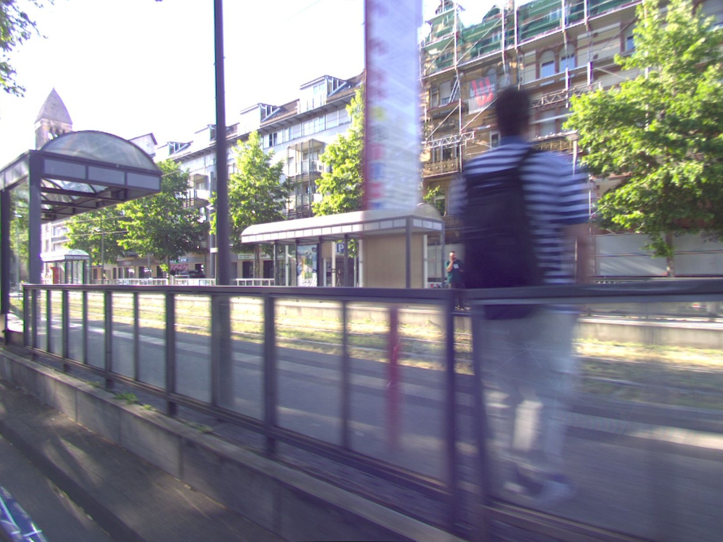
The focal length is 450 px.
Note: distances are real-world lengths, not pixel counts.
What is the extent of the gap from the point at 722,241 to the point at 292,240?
18.4 m

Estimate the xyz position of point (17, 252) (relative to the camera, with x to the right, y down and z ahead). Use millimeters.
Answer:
(-4950, -262, 6385)

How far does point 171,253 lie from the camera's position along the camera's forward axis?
4633cm

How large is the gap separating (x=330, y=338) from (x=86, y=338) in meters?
4.43

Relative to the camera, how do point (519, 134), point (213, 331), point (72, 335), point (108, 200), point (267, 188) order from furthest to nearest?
point (267, 188) > point (213, 331) > point (108, 200) > point (72, 335) > point (519, 134)

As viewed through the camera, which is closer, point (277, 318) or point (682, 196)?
point (277, 318)

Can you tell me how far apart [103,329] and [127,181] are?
3189mm

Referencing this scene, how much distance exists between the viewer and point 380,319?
42.3ft

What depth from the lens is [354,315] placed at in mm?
13539

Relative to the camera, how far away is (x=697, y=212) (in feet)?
58.3

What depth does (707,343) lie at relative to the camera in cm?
816

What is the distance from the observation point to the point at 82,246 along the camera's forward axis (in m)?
53.9

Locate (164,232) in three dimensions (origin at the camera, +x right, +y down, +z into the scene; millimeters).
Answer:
(-19996, -3776, 45393)

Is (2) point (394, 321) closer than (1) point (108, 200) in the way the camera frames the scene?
No

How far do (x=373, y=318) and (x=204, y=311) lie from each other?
26.7 feet

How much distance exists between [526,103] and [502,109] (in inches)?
5.8

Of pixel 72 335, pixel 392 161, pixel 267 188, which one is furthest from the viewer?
pixel 267 188

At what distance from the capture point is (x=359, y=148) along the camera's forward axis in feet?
7.23

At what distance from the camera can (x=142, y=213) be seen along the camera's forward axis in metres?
44.4

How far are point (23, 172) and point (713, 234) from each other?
24.1 m

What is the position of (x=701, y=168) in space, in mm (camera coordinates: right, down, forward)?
(11373, -3332, 15295)

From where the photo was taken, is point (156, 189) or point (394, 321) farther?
point (394, 321)

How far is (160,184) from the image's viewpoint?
24.4ft
